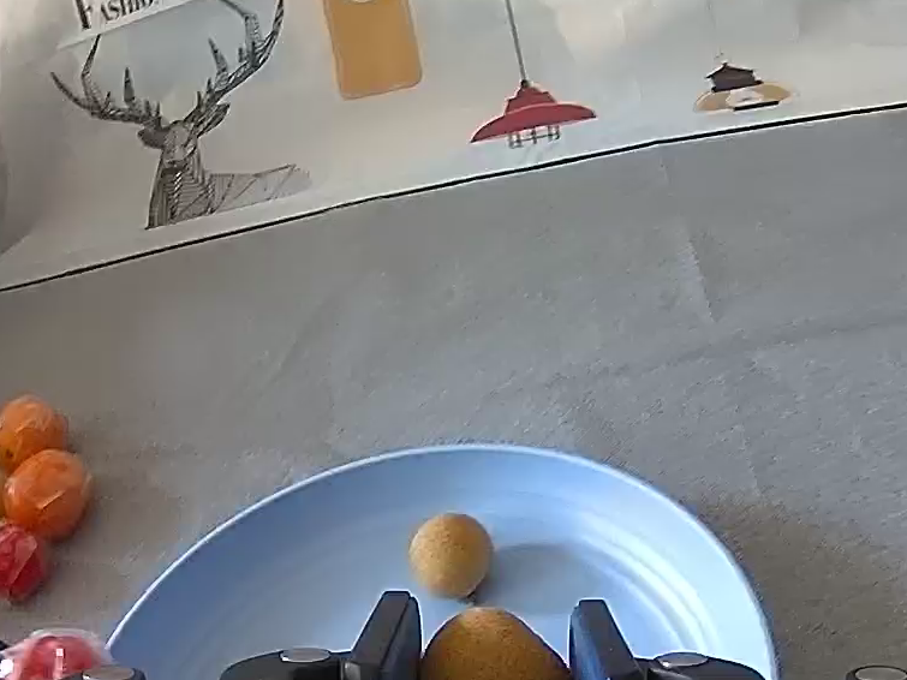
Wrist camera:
Prompt: Which half of the photo, right or left, would you crop off to keep the part of the light blue plate at (294, 574)?
Response: right

Prompt: To approach the light blue plate at (294, 574), should a gripper at the image's centre head left or right in the picture?
Response: left

